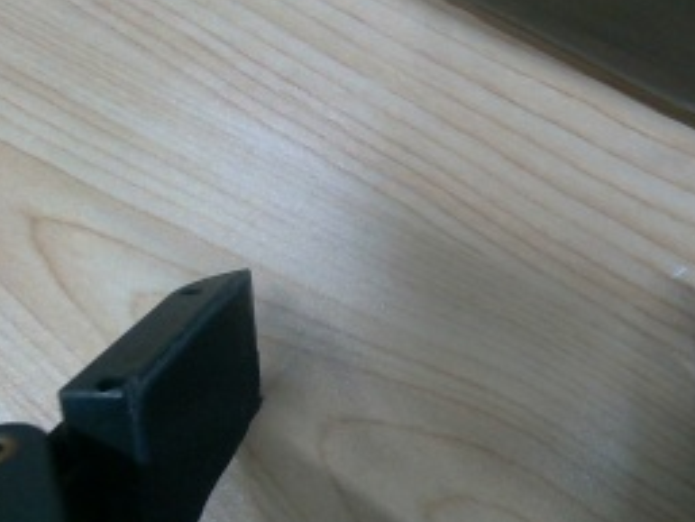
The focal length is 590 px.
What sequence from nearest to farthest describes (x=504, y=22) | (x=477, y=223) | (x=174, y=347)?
(x=174, y=347), (x=477, y=223), (x=504, y=22)

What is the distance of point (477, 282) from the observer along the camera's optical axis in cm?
10.9

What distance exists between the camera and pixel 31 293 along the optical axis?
0.393ft

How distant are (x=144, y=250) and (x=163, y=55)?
0.056 m

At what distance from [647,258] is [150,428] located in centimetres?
9.1

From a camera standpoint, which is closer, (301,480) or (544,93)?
(301,480)

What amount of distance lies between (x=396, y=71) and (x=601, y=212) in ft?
0.191

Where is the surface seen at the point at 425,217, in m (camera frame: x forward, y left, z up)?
(0.118, -0.016, 0.009)

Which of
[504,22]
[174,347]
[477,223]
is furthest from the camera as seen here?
[504,22]

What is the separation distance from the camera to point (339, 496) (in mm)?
93

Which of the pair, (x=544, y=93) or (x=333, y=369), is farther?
(x=544, y=93)

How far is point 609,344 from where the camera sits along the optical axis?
0.326 feet

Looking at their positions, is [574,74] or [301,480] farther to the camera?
[574,74]

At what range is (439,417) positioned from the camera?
0.097m

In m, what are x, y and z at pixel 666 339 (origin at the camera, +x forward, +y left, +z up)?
(0.099, -0.057, -0.014)

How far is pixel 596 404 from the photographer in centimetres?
9.5

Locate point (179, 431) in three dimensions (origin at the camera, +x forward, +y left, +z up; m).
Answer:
(0.071, 0.019, -0.020)

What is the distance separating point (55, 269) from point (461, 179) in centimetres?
8.2

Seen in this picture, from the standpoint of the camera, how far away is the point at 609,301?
0.104 m

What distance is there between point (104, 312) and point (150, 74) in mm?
62

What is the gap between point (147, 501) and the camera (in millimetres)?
65

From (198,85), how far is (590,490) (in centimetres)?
12.0

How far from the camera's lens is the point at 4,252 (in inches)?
4.94
